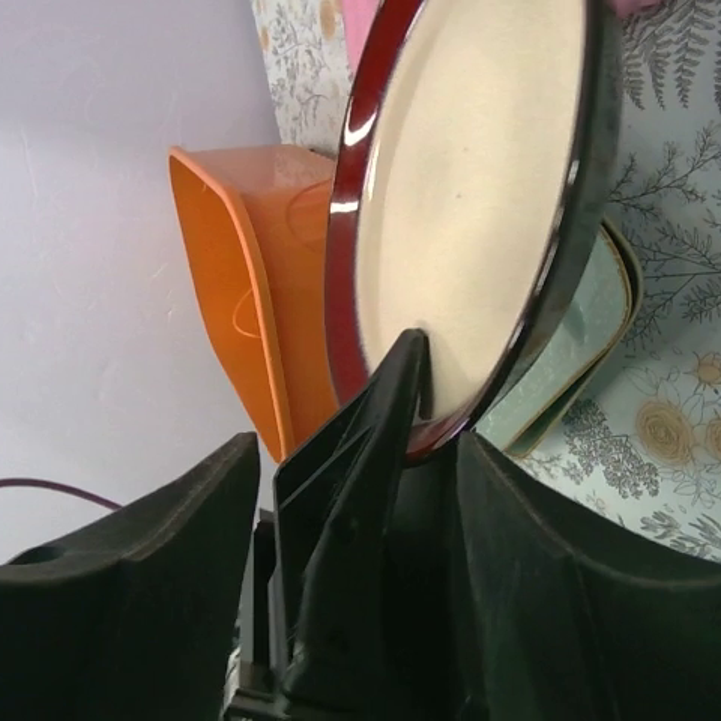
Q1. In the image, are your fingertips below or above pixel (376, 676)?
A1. above

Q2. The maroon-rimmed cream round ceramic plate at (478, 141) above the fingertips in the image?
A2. yes

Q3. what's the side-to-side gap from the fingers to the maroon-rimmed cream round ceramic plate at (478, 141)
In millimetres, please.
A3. right: 43 mm

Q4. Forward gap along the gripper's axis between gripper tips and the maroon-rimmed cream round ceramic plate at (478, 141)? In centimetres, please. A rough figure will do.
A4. 12 cm

